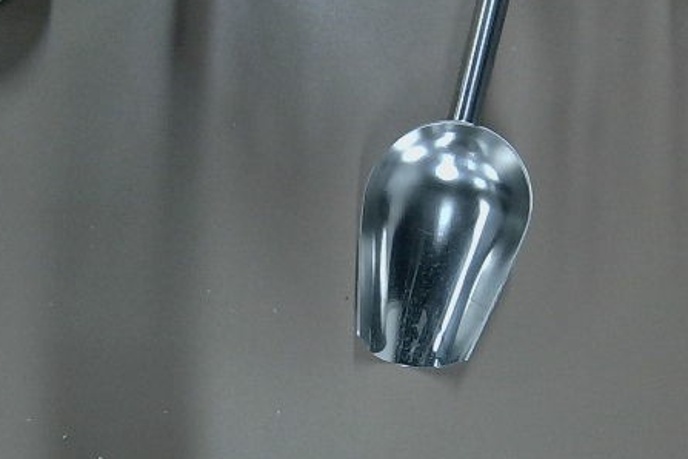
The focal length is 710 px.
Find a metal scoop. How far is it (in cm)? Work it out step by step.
Position in the image: (448, 197)
Edge pixels: (399, 139), (530, 192)
Size in the image = √((530 − 399)² + (192 − 139)²) = 141 px
Real size ≈ 8.1 cm
Depth = focal length × real size ÷ size in the image = 710 × 8.1 ÷ 141 = 40.8 cm
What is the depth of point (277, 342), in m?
0.446
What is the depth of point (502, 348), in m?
0.448
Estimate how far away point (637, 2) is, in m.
0.453
